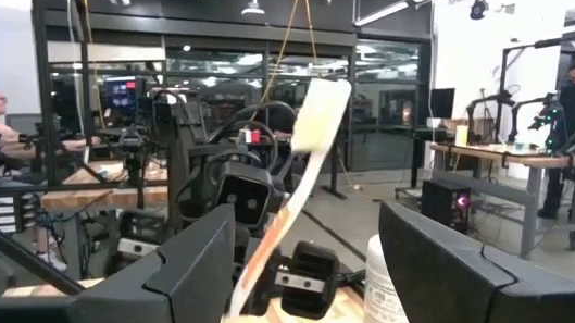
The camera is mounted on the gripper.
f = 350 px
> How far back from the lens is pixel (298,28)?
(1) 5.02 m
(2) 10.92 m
1
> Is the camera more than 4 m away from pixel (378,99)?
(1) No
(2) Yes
2
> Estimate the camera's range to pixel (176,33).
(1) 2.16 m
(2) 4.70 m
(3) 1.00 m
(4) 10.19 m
2
